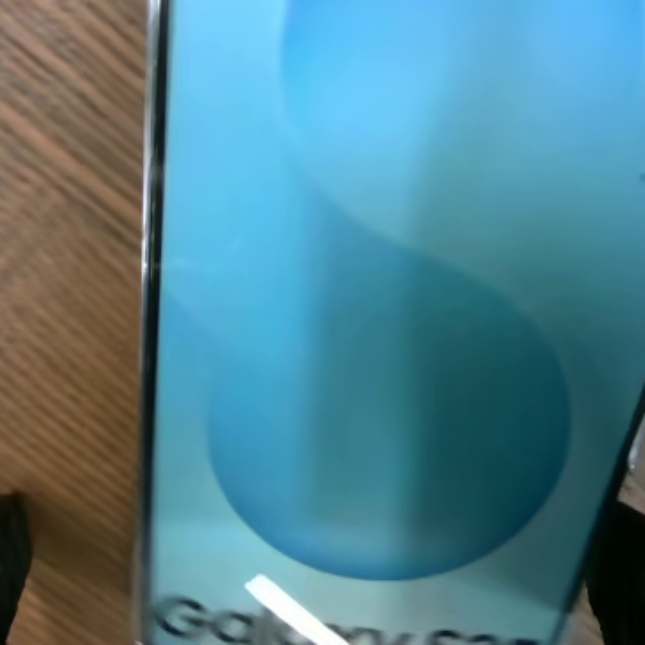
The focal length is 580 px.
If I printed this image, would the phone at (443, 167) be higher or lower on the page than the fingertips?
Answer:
higher
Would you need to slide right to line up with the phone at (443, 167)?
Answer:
yes
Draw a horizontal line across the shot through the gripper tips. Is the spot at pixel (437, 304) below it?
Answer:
no
